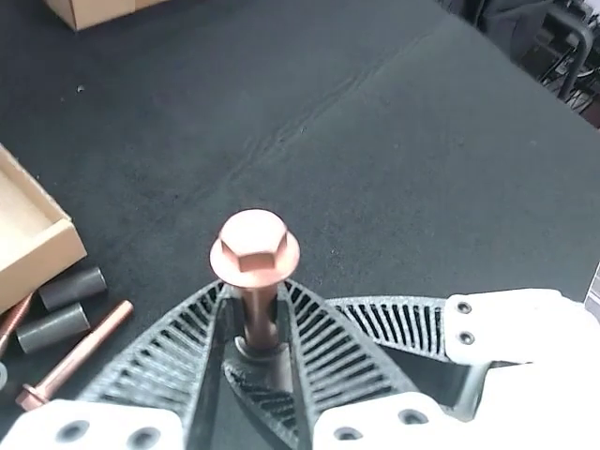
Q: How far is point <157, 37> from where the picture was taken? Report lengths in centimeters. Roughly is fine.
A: 44 centimeters
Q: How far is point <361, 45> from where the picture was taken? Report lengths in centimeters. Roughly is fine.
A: 50 centimeters
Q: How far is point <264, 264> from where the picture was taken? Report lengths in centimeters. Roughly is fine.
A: 11 centimeters
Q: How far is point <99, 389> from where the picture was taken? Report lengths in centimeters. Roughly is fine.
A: 8 centimeters
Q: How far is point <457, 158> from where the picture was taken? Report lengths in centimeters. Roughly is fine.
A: 42 centimeters
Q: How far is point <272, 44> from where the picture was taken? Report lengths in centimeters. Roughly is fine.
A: 47 centimeters
